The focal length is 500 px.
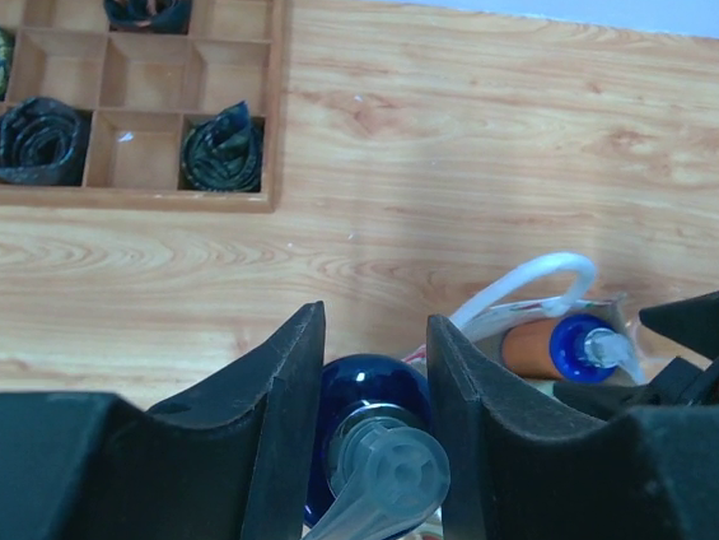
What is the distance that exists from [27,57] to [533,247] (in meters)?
0.567

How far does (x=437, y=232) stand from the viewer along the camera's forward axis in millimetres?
537

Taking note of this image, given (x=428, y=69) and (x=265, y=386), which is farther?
(x=428, y=69)

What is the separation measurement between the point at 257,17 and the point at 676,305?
1.703 feet

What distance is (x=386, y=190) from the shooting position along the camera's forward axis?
542mm

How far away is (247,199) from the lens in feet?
1.587

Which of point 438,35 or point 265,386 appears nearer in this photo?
point 265,386

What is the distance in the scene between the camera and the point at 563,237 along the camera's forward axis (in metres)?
0.543

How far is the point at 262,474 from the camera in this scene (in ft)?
0.235

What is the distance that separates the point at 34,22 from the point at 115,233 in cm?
24.0

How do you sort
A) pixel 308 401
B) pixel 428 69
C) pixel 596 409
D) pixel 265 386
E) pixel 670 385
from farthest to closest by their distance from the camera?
pixel 428 69
pixel 596 409
pixel 670 385
pixel 308 401
pixel 265 386

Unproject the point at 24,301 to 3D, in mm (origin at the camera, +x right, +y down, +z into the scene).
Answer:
(-333, 31, 502)

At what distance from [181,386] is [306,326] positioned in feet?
1.364

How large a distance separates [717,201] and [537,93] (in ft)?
0.807

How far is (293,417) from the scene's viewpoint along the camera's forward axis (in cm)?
9.5

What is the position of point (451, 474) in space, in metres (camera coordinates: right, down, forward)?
(0.018, 0.040, 0.096)

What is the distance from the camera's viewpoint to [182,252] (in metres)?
0.519

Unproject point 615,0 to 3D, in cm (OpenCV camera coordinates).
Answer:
(29.7, -31.3, 55.5)

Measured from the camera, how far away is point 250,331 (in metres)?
0.508

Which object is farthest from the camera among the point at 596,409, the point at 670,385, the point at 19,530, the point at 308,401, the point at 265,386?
the point at 596,409

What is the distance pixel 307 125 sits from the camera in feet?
1.809

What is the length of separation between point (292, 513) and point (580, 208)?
0.537 metres

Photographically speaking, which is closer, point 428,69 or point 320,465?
point 320,465
